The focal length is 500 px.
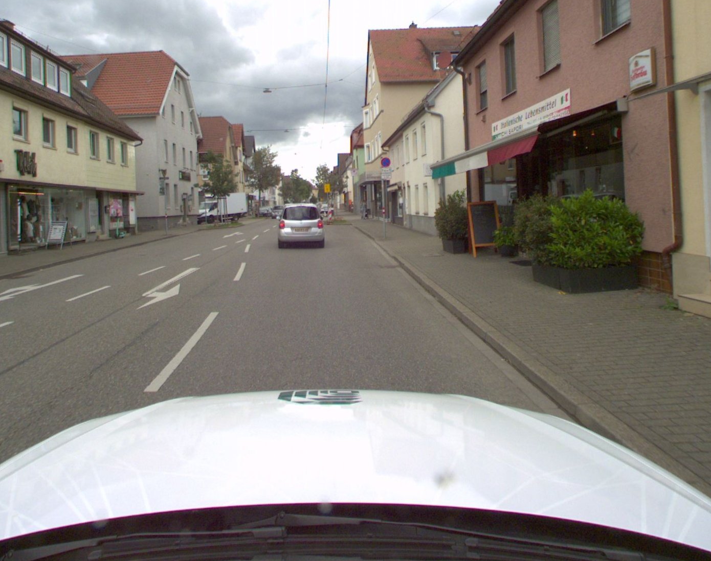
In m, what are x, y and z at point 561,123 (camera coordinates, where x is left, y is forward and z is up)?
(-3.78, 9.24, 2.91)

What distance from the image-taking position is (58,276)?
462 inches

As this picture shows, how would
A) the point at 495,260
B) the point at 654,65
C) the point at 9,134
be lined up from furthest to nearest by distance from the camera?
the point at 9,134
the point at 495,260
the point at 654,65

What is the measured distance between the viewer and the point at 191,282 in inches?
385

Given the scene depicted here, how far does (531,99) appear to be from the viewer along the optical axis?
416 inches

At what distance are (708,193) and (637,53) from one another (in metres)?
2.24

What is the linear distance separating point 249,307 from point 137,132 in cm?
2979

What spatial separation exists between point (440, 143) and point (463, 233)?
707 cm

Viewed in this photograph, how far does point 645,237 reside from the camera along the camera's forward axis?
24.5ft

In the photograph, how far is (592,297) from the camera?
23.6 ft

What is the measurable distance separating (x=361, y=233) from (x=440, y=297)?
17.6 meters

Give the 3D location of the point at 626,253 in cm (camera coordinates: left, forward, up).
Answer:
(-385, 756, 43)

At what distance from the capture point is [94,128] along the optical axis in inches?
891

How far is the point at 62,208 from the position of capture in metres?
21.5

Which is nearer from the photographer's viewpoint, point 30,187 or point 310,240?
point 310,240

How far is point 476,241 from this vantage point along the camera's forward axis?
41.6 ft

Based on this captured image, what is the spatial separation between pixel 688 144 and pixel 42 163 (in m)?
20.5

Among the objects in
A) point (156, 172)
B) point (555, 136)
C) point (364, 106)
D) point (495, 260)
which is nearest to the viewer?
point (555, 136)

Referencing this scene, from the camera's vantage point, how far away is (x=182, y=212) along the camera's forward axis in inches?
1505

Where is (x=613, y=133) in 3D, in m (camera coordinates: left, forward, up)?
(-4.03, 7.98, 2.33)

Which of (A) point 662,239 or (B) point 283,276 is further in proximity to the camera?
(B) point 283,276

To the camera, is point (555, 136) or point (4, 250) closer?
point (555, 136)

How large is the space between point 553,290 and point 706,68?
343 centimetres
